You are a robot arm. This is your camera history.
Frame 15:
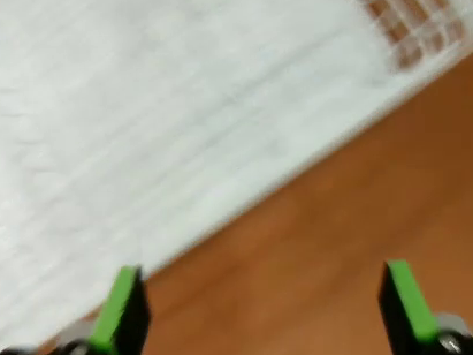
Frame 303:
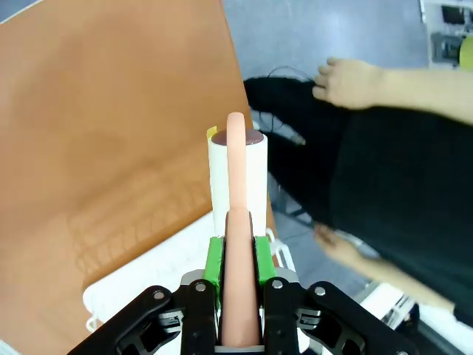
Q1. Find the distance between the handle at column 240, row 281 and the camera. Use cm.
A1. It's roughly 11.6 centimetres from the lens.

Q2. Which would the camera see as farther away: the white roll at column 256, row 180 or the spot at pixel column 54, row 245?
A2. Probably the spot at pixel column 54, row 245.

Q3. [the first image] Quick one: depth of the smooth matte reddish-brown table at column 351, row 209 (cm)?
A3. 31.7 centimetres, roughly.

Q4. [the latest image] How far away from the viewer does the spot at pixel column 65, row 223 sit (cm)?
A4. 30.4 centimetres, roughly.

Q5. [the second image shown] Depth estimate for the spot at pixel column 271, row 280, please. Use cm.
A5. Estimated at 10.9 centimetres.

